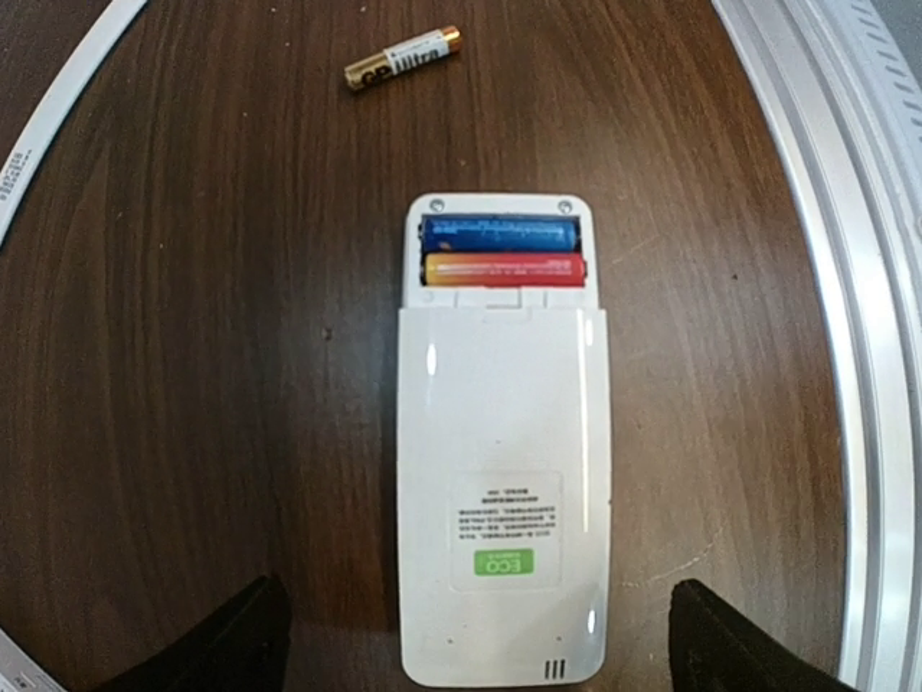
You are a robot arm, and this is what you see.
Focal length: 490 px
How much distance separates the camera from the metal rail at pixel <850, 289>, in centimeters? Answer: 14.2 centimeters
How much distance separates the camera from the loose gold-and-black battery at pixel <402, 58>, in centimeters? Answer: 14.5 centimeters
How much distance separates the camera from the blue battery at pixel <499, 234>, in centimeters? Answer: 12.8 centimeters
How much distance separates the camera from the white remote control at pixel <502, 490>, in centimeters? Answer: 11.7 centimeters
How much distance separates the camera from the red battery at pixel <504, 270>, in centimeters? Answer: 12.7 centimeters
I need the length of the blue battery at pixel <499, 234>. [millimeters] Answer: 44 millimeters
